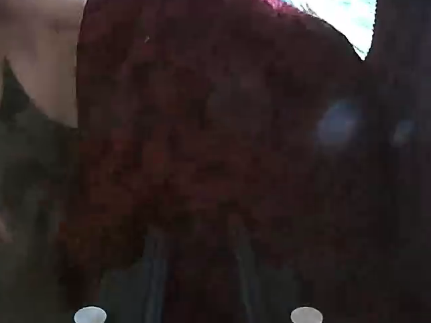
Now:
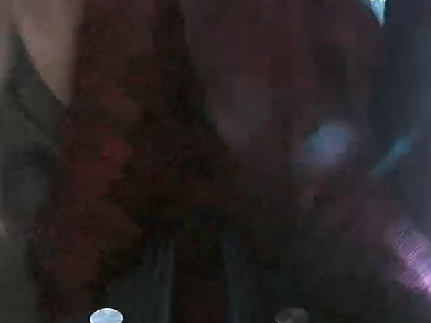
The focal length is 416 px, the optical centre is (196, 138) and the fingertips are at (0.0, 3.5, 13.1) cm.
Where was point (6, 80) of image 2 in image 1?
[4, 111]
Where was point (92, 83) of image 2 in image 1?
[91, 101]
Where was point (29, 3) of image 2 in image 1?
[19, 42]
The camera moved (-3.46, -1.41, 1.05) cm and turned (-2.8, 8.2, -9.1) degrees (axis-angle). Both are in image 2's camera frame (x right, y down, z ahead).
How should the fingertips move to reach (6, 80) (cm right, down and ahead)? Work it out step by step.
In image 1: (4, 111)
Lens distortion: large, but it mostly cancels out here
Corrected for the turn = (4, 111) rotated by (2.8, -8.2, 9.1) degrees = (-66, 50)
Shift in x = -66 - 6 = -72 px
Pixels from centre = -66 - 196 = -262 px
Depth = (focal length * move right - pixels from centre * move ahead) / shift = (416 * (-3.46) - (-262) * 1.05) / (-72) = (-1439.36 - (-275.1)) / (-72) = -1164.26 / (-72) = 16.2 cm
Right of the camera: about -8.0 cm
Down from the camera: about -2.5 cm
Offset = (right, down, depth) - fingertips = (-8.0, -2.5, 16.2) - (0.0, 3.5, 13.1) = (-8.0, -6.0, 3.1) cm
Between the fingers? no
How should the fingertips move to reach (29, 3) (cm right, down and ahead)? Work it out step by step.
In image 1: (19, 42)
Lens distortion: large, but it mostly cancels out here
Corrected for the turn = (19, 42) rotated by (2.8, -8.2, 9.1) degrees = (-38, -22)
Shift in x = -38 - 29 = -67 px
Pixels from centre = -38 - 196 = -234 px
Depth = (focal length * move right - pixels from centre * move ahead) / shift = (416 * (-3.46) - (-234) * 1.05) / (-67) = (-1439.36 - (-245.7)) / (-67) = -1193.66 / (-67) = 17.8 cm
Right of the camera: about -7.9 cm
Down from the camera: about -6.4 cm
Offset = (right, down, depth) - fingertips = (-7.9, -6.4, 17.8) - (0.0, 3.5, 13.1) = (-7.9, -9.9, 4.7) cm
Between the fingers? no
